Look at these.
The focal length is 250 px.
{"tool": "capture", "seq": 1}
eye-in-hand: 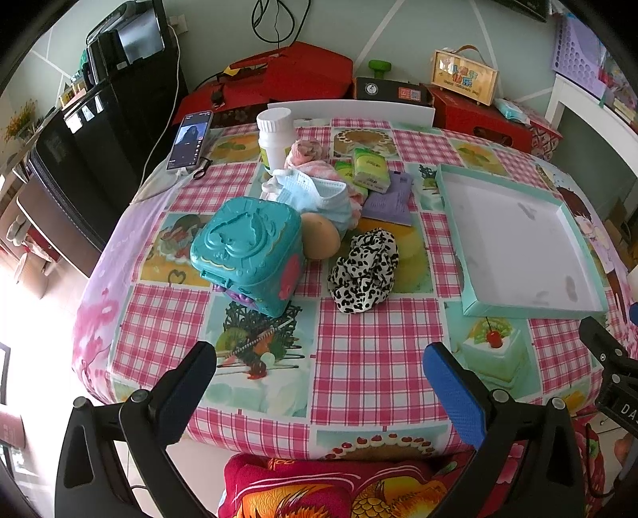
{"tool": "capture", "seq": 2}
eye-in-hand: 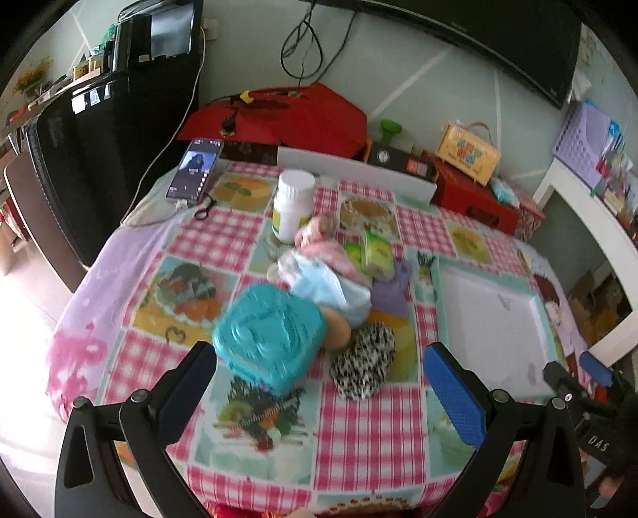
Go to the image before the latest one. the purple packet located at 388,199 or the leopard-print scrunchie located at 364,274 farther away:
purple packet
